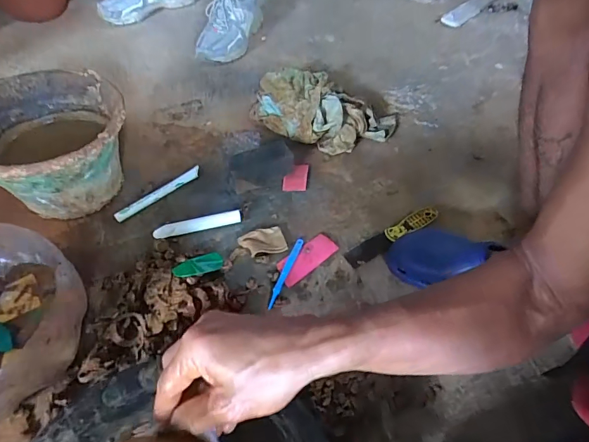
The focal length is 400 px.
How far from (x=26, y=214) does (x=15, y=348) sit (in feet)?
0.834

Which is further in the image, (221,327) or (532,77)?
(532,77)

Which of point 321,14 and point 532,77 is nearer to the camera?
point 532,77

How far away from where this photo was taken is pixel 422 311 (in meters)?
0.329

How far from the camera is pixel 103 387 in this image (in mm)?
453

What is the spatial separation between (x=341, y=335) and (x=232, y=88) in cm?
78.0

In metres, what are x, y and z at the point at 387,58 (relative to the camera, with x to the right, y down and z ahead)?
(0.245, -0.425, 1.045)

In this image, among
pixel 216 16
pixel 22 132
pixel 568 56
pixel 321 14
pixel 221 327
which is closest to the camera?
pixel 221 327

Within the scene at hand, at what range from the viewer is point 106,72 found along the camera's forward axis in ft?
3.490

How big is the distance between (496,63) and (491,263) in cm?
85.6

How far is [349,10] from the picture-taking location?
1.215 metres

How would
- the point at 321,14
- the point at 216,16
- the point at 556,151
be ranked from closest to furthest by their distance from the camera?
the point at 556,151
the point at 216,16
the point at 321,14

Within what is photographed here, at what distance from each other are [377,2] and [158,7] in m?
0.663

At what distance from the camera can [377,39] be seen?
42.47 inches

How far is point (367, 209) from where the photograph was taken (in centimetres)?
73.9

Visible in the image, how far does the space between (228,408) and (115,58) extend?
3.486 ft

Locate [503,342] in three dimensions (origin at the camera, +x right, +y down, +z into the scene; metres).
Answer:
(0.180, 0.104, 0.343)

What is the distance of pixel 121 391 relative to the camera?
453mm

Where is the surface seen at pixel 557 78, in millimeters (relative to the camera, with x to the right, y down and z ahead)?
(234, -127, 353)

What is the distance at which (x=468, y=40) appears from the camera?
107.9 cm

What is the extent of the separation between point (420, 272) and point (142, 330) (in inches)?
16.30

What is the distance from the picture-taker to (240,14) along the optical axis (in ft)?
3.356

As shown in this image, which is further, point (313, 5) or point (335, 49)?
point (313, 5)
